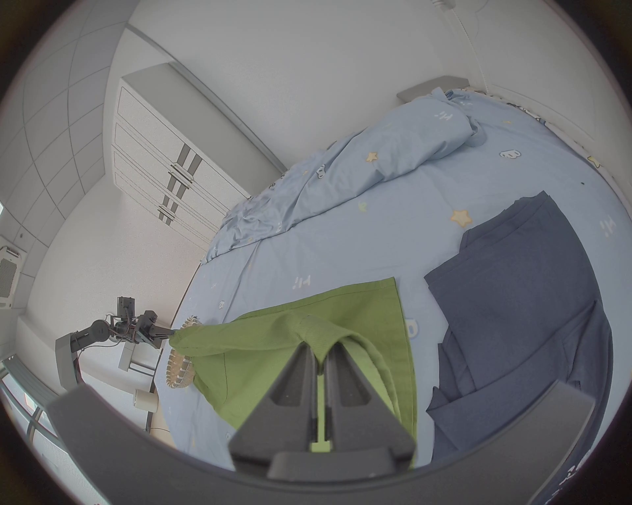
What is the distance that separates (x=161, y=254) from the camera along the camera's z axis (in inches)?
87.39

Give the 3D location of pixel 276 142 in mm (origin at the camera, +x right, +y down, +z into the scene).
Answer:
(-345, -986, 1340)

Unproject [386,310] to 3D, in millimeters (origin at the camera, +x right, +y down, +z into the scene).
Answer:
(103, 83, 227)

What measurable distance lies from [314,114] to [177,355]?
1.595m

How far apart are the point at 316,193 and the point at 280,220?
165 mm

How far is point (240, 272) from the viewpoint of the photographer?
624 millimetres

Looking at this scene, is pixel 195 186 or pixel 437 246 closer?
pixel 437 246

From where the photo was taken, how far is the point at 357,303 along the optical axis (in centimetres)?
25.9

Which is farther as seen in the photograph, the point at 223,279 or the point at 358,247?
the point at 223,279

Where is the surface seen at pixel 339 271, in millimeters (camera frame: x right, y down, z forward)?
(48, 35, 332)

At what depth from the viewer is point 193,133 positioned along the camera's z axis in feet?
2.951

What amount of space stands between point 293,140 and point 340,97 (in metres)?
0.527

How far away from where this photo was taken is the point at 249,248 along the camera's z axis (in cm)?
70.6

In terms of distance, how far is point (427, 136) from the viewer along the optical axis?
0.307 metres

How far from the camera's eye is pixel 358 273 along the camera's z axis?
0.987 feet

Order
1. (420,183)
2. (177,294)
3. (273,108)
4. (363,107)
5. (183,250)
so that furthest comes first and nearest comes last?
(177,294)
(183,250)
(273,108)
(363,107)
(420,183)

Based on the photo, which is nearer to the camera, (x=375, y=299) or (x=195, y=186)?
(x=375, y=299)

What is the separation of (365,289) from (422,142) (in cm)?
36.3

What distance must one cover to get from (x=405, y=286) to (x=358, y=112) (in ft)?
4.376

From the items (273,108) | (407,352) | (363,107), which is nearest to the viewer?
(407,352)

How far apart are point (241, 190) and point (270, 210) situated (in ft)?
2.569

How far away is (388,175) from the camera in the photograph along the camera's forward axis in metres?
0.378

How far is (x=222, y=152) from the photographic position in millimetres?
1088
